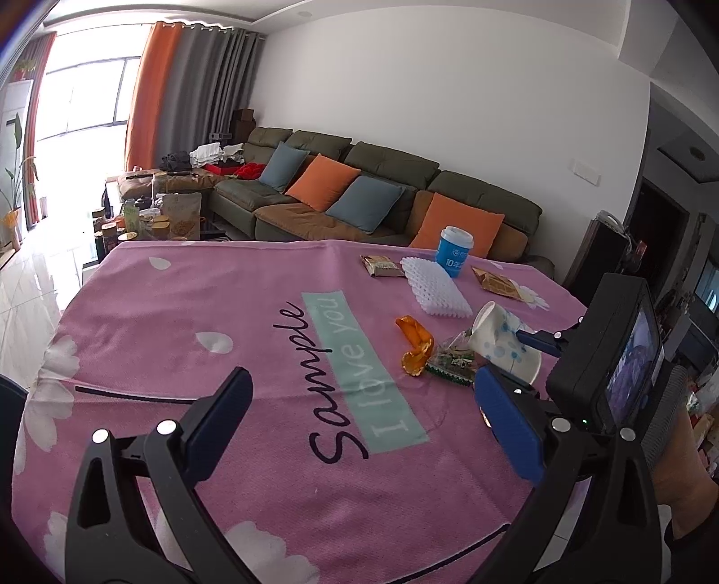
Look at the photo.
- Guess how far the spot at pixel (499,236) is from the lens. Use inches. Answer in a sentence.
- From the viewpoint of this photo, the spot at pixel (499,236) is 52.5 in away.
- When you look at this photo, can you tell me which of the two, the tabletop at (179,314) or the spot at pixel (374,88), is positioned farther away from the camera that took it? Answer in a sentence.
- Comparing how far the tabletop at (179,314) and the spot at pixel (374,88) are from the camera, the farther is the spot at pixel (374,88).
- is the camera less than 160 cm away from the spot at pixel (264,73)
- no
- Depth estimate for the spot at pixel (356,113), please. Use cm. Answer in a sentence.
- The spot at pixel (356,113) sits 205.0 cm from the camera.
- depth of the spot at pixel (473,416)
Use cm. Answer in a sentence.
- Looking through the camera, the spot at pixel (473,416) is about 20.1 cm away.
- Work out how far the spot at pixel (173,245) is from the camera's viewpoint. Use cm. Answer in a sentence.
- The z-distance from the camera to the spot at pixel (173,245) is 30.7 cm.
